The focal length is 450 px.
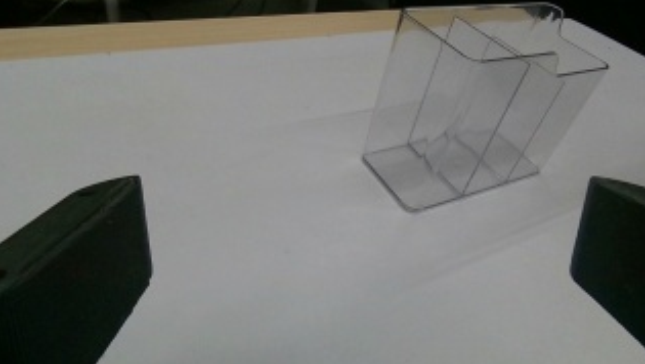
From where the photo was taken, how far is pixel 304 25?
49.4cm

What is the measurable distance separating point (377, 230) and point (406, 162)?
0.154 feet

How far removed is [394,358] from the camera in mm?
196

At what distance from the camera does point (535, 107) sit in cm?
25.2

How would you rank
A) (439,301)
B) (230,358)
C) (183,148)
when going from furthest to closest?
1. (183,148)
2. (439,301)
3. (230,358)

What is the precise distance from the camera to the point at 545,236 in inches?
10.71

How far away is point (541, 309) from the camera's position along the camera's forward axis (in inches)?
9.00

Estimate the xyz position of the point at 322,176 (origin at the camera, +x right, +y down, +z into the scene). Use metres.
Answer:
(0.000, -0.003, 0.281)

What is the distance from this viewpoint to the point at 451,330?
0.211 meters

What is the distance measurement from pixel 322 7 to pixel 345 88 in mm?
1870

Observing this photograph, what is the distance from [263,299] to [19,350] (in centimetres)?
15.6

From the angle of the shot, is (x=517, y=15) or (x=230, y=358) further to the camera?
(x=517, y=15)

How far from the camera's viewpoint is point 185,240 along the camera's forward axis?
0.228m

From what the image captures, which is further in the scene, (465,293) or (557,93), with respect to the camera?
(557,93)

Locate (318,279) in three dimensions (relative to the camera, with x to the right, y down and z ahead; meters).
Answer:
(-0.002, 0.049, 0.222)

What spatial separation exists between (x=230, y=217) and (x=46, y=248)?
7.12 inches

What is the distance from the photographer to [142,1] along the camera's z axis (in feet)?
6.032

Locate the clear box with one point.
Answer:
[482, 97]
